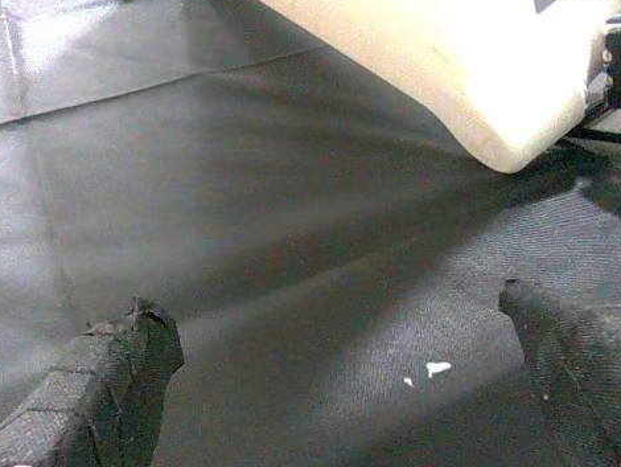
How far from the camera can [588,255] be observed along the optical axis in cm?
23.0

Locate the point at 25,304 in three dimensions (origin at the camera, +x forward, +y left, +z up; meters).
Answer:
(0.224, 0.121, -0.030)

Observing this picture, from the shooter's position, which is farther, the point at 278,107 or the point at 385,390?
the point at 278,107

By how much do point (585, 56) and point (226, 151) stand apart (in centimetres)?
17.7

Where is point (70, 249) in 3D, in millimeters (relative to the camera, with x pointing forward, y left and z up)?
(248, 112, -8)

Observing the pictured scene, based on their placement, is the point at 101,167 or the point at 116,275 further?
the point at 101,167

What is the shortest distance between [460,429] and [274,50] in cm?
25.6

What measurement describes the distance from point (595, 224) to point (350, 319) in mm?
125

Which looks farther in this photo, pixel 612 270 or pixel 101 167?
pixel 101 167

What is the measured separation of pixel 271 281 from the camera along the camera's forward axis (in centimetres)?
22.8

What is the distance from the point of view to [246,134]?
29.5 cm

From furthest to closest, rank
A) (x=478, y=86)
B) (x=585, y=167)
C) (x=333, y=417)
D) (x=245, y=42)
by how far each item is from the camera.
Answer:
(x=245, y=42) → (x=585, y=167) → (x=478, y=86) → (x=333, y=417)

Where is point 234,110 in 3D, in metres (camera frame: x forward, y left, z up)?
(0.308, 0.043, 0.070)

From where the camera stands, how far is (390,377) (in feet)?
0.624

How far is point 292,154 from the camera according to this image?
0.927 ft

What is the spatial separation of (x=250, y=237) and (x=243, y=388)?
0.079 metres

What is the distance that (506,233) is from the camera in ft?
0.786

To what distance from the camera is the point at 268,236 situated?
0.248 meters

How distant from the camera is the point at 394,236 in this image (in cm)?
24.4

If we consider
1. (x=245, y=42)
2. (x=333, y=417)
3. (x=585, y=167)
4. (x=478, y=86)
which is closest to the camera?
(x=333, y=417)

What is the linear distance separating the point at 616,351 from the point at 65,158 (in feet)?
0.944

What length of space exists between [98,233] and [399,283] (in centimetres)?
14.4

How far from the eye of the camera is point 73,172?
0.285 meters
